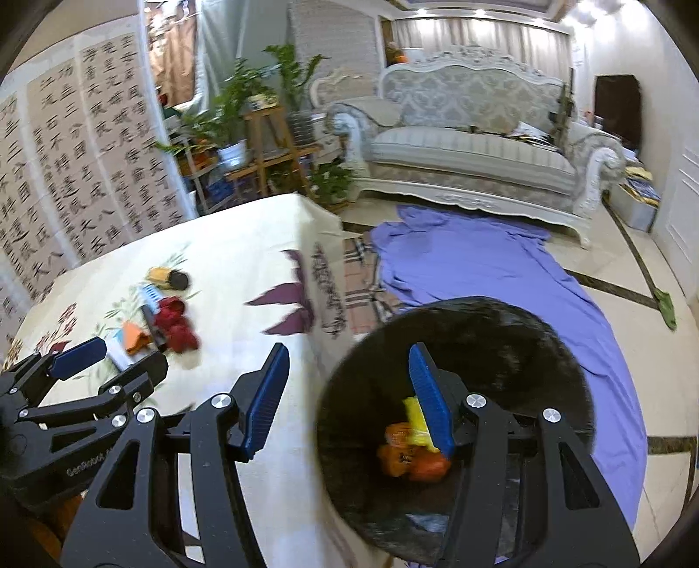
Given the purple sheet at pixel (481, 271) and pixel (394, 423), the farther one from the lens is the purple sheet at pixel (481, 271).
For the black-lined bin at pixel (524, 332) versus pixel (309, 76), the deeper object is pixel (309, 76).
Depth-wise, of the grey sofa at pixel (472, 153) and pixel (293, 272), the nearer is pixel (293, 272).
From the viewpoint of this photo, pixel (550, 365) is 0.223 m away.
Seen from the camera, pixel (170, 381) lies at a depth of 0.173 m.
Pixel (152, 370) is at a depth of 0.116 m.
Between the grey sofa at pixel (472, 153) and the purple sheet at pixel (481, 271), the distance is 0.652 m.
